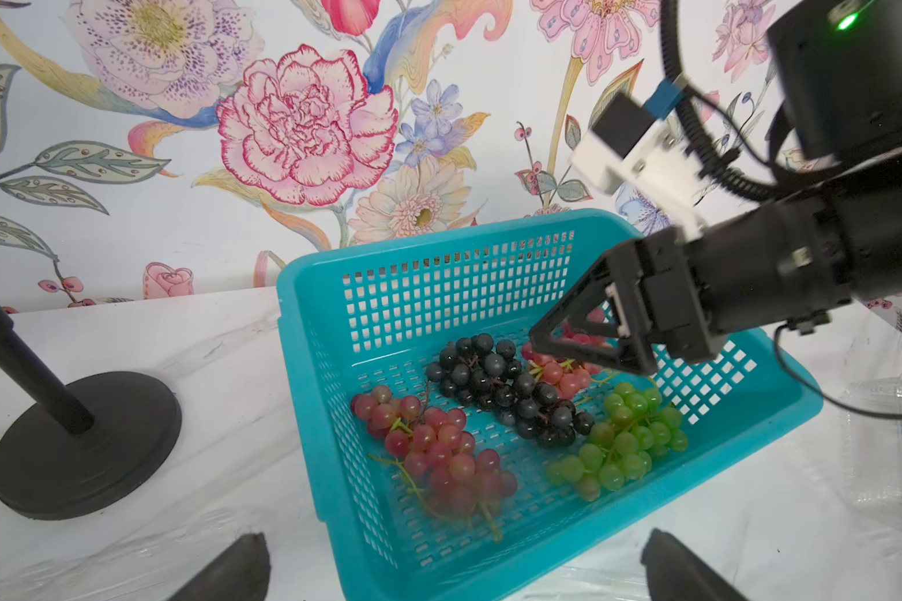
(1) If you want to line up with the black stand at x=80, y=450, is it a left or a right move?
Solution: Left.
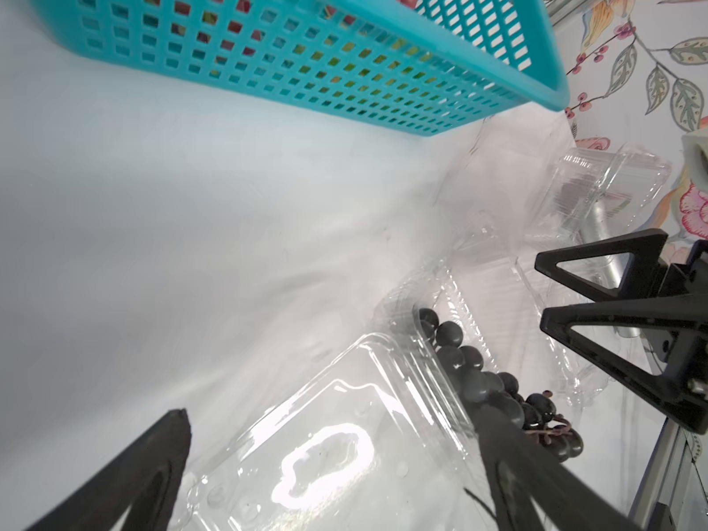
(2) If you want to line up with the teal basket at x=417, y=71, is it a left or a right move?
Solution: Right.
